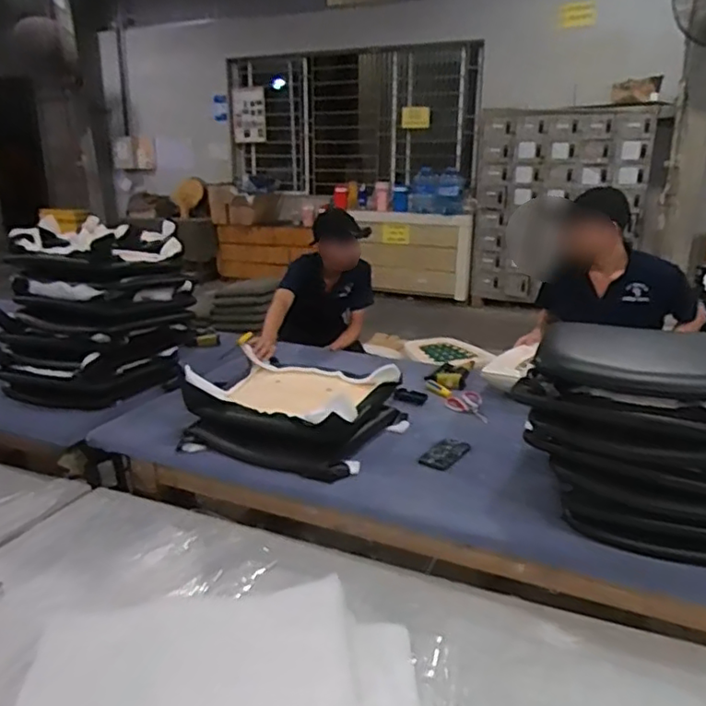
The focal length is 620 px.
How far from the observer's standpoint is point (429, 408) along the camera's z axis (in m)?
1.912

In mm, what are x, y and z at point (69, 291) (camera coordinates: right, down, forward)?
(-823, -178, 1789)

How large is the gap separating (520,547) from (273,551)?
0.571 m

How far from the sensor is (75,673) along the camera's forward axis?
101.3 cm

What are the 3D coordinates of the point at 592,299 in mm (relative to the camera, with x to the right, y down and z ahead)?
(867, -196, 2233)

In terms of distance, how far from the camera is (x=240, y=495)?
1619 millimetres

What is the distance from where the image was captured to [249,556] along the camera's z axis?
143.6 cm

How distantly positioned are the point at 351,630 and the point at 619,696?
48.4 cm

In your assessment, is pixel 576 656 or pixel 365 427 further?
pixel 365 427

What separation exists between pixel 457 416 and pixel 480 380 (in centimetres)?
26.3

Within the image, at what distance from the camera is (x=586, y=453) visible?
124.0cm

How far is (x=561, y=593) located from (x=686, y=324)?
4.101ft

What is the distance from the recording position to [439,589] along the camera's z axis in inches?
52.90

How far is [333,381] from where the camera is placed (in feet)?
6.045

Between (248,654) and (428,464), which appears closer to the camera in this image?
(248,654)

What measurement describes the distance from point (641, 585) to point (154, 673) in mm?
953

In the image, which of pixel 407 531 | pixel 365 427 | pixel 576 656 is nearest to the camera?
pixel 576 656

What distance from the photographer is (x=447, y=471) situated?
5.081ft

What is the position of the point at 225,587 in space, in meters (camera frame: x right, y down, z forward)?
(-0.276, 0.507, 1.330)

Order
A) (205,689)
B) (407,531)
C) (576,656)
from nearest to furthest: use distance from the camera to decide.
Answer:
(205,689)
(576,656)
(407,531)

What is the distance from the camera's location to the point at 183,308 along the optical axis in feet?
6.782

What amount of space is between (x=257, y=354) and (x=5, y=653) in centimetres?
105.8

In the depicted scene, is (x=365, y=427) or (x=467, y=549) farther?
(x=365, y=427)
